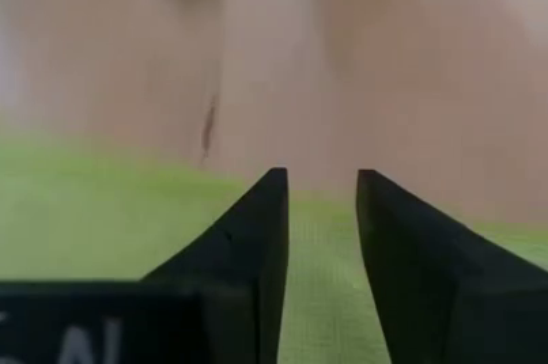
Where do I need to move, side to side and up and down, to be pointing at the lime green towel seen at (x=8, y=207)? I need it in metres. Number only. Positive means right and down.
[-0.100, 0.019]

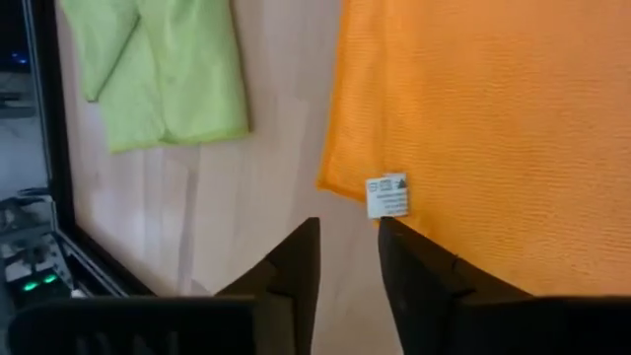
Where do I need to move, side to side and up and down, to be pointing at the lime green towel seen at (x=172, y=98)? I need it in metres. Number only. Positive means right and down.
[-0.122, -0.032]

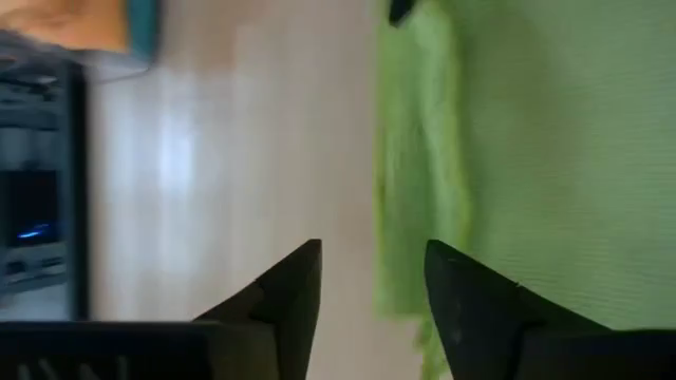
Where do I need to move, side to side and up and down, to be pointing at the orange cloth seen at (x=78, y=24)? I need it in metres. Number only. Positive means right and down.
[-0.195, -0.086]

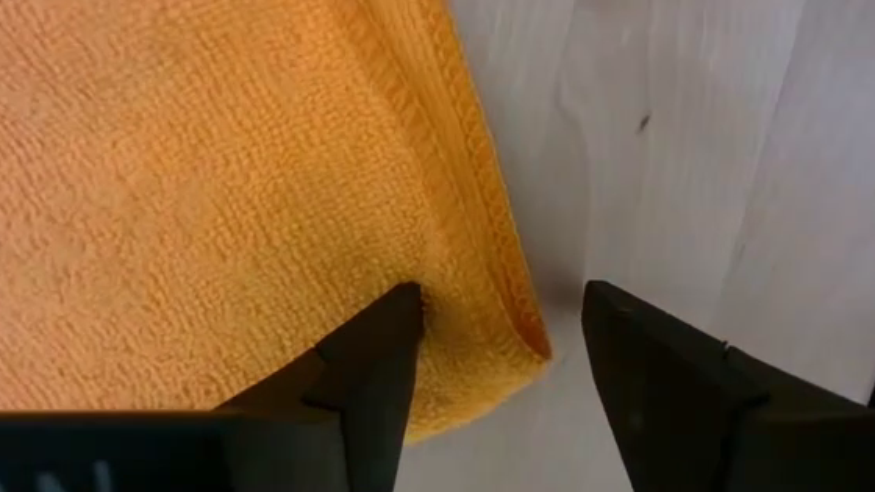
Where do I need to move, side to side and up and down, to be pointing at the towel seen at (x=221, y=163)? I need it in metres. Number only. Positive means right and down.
[-0.056, -0.032]

